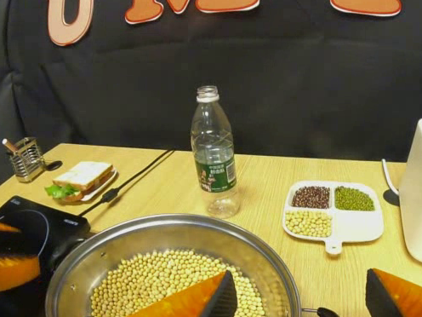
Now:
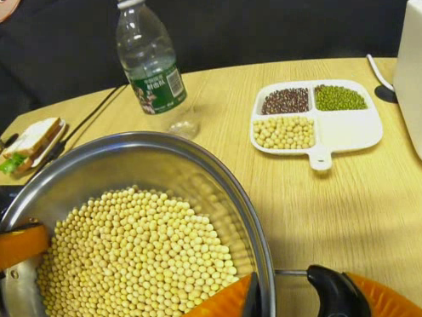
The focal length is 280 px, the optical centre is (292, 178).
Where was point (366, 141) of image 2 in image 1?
[369, 236]
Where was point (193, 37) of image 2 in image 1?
[239, 122]
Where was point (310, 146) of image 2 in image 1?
[327, 235]
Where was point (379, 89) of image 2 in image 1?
[386, 192]
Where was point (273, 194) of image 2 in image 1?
[295, 266]
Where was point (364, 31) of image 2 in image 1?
[383, 133]
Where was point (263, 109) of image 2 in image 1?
[293, 201]
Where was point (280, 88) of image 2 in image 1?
[308, 185]
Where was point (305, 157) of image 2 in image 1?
[322, 243]
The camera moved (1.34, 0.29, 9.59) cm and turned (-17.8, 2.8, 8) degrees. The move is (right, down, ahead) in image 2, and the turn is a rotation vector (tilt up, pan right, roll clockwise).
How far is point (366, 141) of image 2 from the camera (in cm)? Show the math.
In image 1: (369, 236)
Lens distortion: too large to triangulate
Depth by eye ≈ 32.6 cm
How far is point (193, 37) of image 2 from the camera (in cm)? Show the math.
In image 1: (239, 122)
Lens distortion: too large to triangulate
Depth by eye ≈ 51.1 cm
